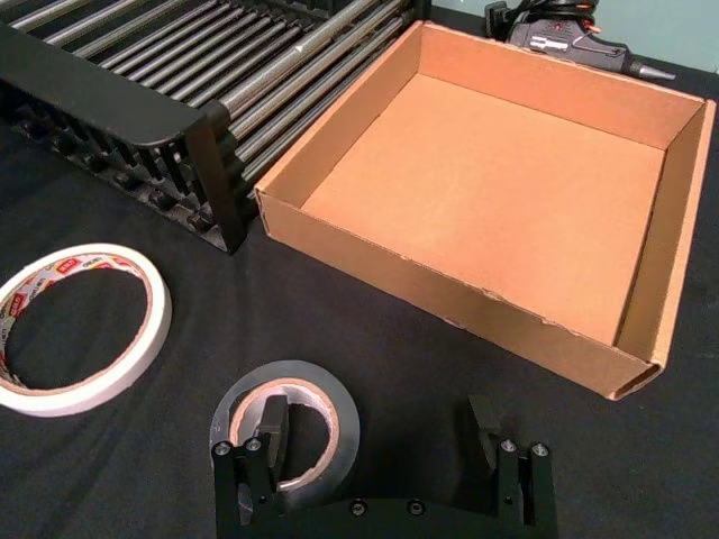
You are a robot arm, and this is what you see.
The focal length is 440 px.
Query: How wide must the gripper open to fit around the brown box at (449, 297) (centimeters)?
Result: around 20.2cm
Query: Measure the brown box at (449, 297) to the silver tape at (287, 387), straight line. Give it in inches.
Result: around 3.3in
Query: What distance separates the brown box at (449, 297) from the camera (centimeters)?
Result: around 20.8cm
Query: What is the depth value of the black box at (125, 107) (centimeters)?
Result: around 18.9cm
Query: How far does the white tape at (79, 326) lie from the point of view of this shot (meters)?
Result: around 0.229m
